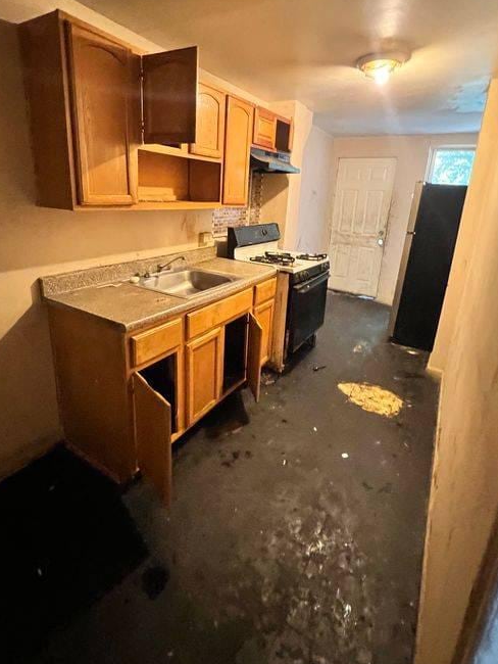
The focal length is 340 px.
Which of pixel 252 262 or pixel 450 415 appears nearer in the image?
pixel 450 415

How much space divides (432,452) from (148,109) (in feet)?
8.44

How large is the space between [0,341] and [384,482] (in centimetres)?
214

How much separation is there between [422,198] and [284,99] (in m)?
1.65

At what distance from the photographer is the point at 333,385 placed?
2.87m

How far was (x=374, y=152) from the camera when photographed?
454 centimetres

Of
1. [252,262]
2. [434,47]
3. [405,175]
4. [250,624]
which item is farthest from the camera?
[405,175]

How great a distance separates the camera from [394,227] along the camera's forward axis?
4713mm

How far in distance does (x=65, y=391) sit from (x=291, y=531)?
4.53 feet

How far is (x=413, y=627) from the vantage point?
140 cm

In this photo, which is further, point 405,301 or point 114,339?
point 405,301

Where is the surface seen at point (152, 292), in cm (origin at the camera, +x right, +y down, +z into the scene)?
(-57, -24, 193)

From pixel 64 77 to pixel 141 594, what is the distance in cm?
209

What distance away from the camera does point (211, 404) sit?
2274mm

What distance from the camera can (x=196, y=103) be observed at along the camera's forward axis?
1514mm

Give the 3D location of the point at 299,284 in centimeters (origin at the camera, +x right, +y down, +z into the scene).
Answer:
(41, -41, 276)

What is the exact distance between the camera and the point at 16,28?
1284 mm

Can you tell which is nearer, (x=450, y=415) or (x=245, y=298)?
(x=450, y=415)

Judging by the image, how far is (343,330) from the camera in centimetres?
397

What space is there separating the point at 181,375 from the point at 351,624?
1.24m

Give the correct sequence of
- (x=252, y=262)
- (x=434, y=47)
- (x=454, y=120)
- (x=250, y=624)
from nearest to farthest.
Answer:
(x=250, y=624) → (x=434, y=47) → (x=252, y=262) → (x=454, y=120)

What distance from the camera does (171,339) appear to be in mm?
1781

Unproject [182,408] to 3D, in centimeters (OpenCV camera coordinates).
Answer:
(-39, 42, 202)
